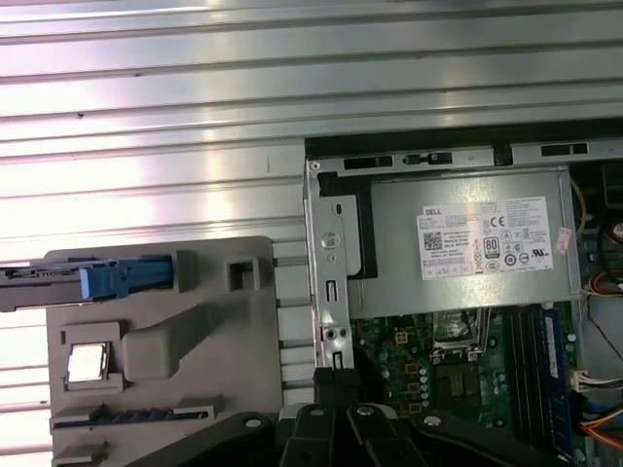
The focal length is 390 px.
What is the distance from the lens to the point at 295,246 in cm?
37.9

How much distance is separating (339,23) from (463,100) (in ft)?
0.49

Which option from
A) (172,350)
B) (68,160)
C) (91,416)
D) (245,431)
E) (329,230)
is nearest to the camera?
(245,431)

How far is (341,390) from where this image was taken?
0.456ft

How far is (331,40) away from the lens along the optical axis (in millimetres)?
390

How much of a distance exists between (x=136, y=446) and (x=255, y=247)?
0.22 m

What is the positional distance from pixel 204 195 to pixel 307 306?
14.9 centimetres

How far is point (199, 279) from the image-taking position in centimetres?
37.0

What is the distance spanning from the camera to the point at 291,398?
0.37 metres

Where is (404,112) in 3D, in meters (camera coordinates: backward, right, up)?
(-0.389, 0.096, 0.127)

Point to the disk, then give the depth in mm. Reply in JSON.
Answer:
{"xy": [108, 281], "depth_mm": 223}

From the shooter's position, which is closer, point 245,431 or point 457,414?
point 245,431

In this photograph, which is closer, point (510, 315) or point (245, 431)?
point (245, 431)

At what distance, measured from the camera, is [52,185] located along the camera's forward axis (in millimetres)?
378

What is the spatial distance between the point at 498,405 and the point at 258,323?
0.24m

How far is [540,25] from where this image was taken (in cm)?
39.7

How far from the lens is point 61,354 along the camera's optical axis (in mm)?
360

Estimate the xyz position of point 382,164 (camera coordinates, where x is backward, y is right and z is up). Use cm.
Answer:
(-21.3, 4.0, 4.0)
